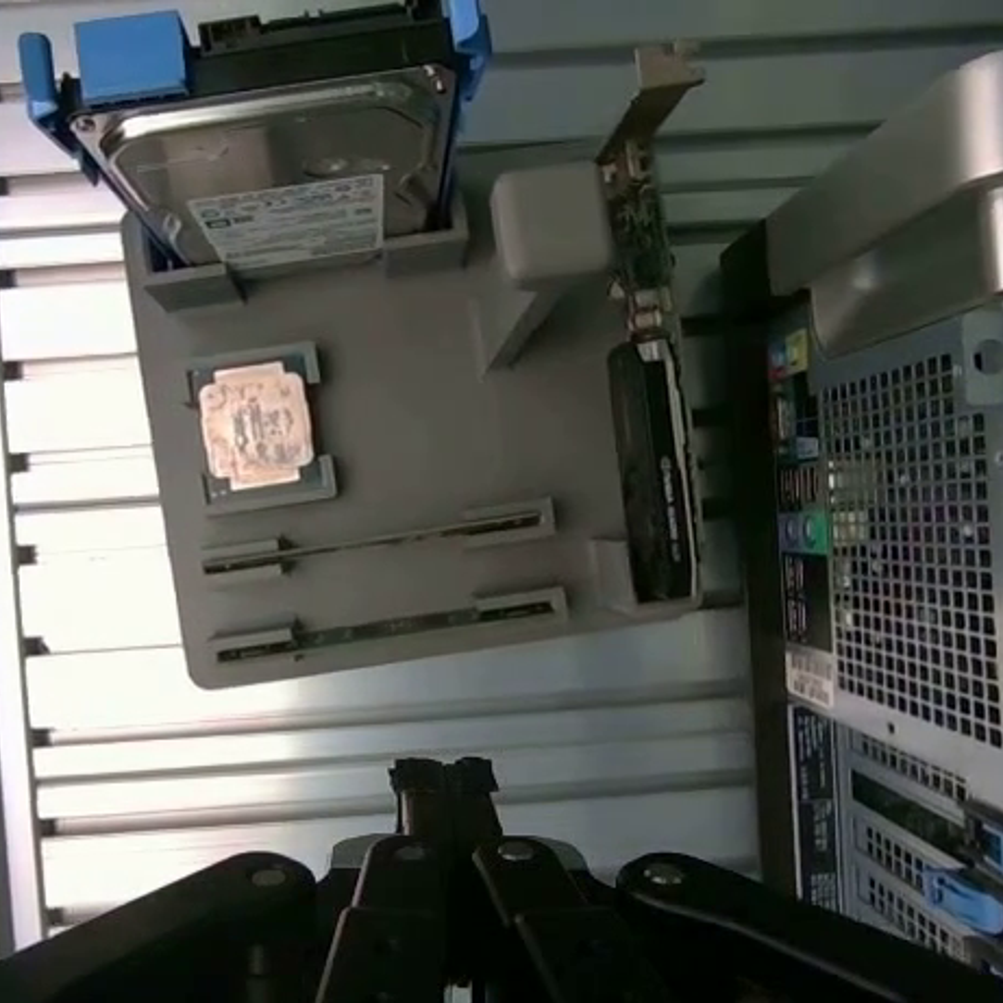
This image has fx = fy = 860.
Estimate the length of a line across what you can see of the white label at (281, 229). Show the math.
True span ≈ 6.2 cm
Opposite edges: (208, 240), (384, 214)
Apparent span = √((384 - 208)² + (240 - 214)²) = 178 px
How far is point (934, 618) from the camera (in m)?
0.259
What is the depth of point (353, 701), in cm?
37.1
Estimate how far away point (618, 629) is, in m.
0.369
